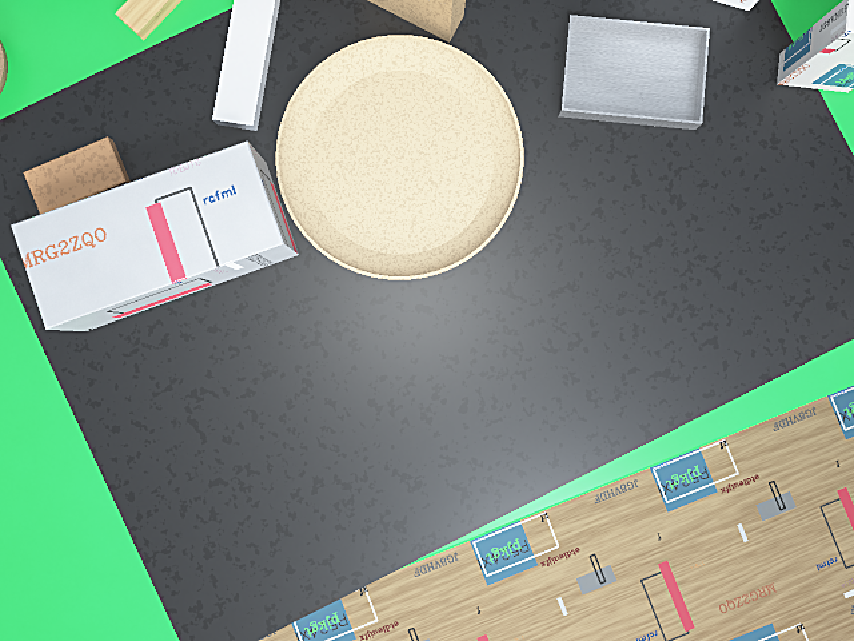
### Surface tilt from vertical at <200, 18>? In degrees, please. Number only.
86

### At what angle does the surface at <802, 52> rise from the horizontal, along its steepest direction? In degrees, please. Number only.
90

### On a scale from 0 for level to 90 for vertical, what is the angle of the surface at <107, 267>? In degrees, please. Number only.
0

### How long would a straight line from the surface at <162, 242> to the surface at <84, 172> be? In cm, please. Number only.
9.2

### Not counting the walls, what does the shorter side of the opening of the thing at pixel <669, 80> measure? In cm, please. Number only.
6.1

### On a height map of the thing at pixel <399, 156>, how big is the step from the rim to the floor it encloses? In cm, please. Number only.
1.2

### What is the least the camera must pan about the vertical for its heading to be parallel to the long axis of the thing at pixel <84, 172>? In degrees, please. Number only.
66

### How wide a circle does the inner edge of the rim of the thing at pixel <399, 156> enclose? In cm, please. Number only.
15.6

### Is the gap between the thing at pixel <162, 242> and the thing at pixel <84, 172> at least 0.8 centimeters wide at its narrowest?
Yes.

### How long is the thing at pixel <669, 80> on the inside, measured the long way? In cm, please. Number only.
8.9

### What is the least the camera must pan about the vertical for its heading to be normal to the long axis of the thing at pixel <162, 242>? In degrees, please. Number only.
20

